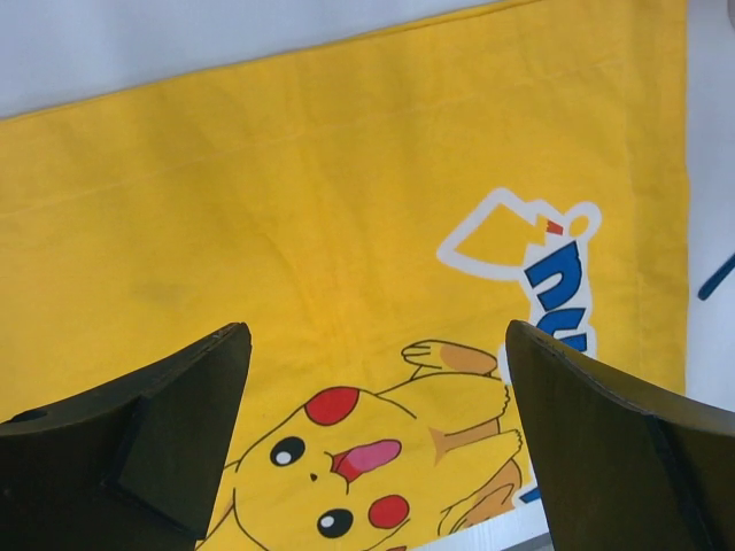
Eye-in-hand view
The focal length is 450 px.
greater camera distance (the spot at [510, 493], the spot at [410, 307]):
spot at [510, 493]
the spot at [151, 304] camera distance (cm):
26.7
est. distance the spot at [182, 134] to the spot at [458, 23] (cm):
16.9
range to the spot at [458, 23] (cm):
25.7
